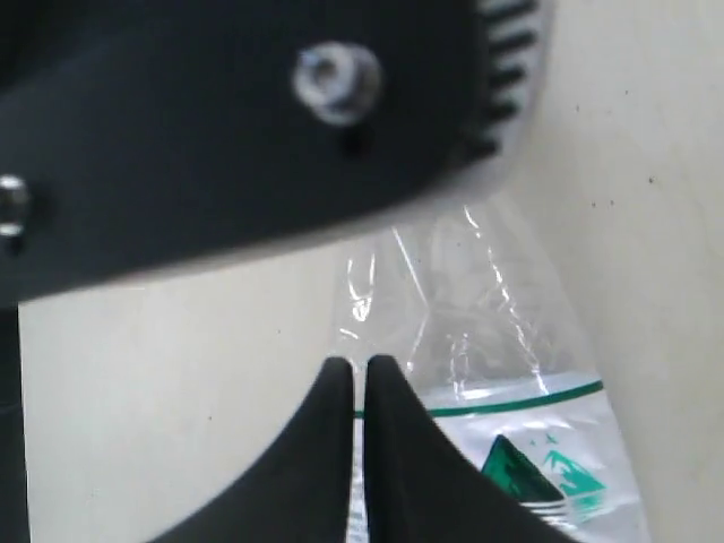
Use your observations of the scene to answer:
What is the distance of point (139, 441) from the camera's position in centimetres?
25.0

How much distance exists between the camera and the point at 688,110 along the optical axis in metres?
0.160

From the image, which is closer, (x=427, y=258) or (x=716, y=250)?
(x=716, y=250)

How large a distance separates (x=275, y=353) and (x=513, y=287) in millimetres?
97

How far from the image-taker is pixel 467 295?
0.184 m

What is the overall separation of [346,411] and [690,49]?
146mm

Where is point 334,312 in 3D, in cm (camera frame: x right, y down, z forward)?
(-1.0, 2.5, 20.8)

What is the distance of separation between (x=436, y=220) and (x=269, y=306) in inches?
3.04

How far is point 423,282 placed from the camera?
0.191 metres

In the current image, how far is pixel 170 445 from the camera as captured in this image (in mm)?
241

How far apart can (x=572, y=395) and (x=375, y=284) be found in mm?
74

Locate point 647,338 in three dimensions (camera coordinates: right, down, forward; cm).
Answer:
(8.1, 2.6, 15.8)

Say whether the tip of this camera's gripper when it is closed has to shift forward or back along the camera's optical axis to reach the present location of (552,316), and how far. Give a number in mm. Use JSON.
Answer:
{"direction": "forward", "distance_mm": 50}

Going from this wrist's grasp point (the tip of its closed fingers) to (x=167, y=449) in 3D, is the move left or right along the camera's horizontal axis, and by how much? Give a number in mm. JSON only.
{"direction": "left", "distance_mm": 82}

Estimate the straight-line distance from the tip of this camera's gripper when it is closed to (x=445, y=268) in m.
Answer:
0.078

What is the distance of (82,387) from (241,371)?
0.323 ft

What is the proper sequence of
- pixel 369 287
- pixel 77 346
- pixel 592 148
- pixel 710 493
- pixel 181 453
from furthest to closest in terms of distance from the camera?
pixel 77 346 → pixel 181 453 → pixel 369 287 → pixel 592 148 → pixel 710 493

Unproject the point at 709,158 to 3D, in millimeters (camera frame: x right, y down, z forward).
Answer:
(97, -24, 156)

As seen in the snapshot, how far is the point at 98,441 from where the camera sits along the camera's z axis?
0.859 ft

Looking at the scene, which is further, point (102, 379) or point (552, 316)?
point (102, 379)

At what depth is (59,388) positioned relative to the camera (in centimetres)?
27.9

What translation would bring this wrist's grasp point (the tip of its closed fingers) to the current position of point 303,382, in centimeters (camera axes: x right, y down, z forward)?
(-2.1, 2.0, 9.2)

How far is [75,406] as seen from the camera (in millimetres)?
272

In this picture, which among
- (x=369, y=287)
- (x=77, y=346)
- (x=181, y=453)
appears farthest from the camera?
(x=77, y=346)

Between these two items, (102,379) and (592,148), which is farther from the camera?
(102,379)

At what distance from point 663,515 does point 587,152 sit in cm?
10.4

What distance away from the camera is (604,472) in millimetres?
156
